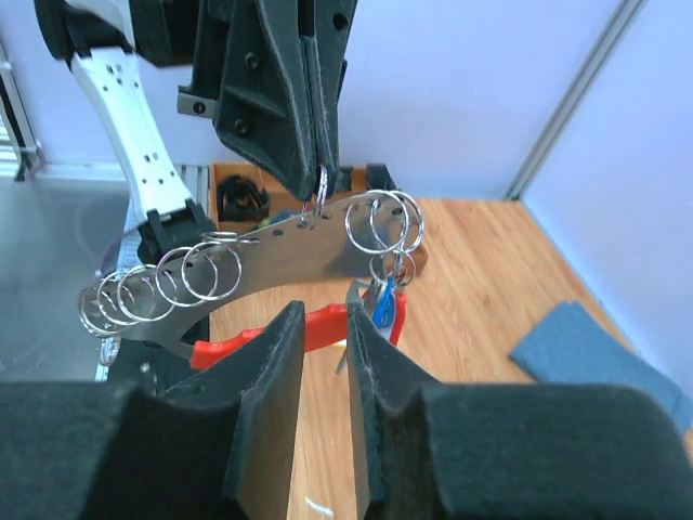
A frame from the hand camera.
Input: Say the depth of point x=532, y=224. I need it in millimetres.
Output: 947
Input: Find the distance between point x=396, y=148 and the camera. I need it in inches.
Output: 35.0
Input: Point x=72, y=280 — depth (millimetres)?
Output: 587
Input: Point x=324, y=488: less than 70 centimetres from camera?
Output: yes
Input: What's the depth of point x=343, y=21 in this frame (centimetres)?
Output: 18.3
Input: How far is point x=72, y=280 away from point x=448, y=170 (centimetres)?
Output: 76.0
